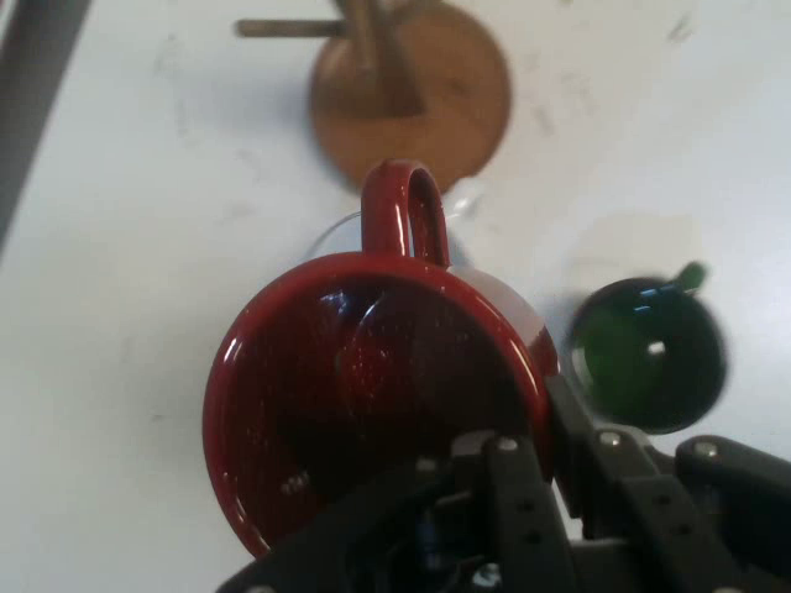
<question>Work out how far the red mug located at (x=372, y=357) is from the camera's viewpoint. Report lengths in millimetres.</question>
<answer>~239 millimetres</answer>
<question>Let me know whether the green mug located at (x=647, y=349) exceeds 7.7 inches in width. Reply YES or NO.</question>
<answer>NO</answer>
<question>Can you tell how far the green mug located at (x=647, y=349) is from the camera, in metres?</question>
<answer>~0.486 metres</answer>
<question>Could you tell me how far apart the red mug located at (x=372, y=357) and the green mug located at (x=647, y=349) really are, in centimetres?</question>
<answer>~30.1 centimetres</answer>
